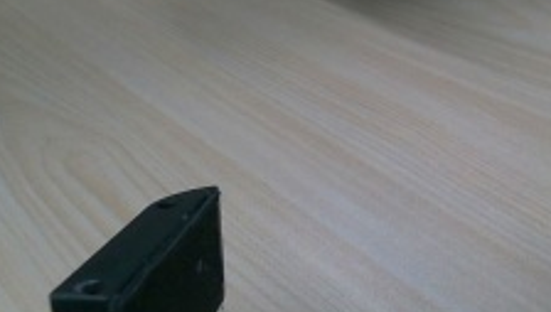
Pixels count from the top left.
[request] What's the camera depth reading for pixel (13,146)?
[reply] 22.1 centimeters
[request] What's the camera depth reading for pixel (40,42)?
[reply] 27.1 centimeters
[request] What's the camera depth reading for pixel (328,266)?
[reply] 15.5 centimeters
[request] What's the camera depth reading for pixel (399,40)?
[reply] 22.3 centimeters
[request] What's the camera depth reading for pixel (308,65)?
[reply] 22.3 centimeters
[request] What's the camera depth reading for pixel (512,298)?
[reply] 13.5 centimeters
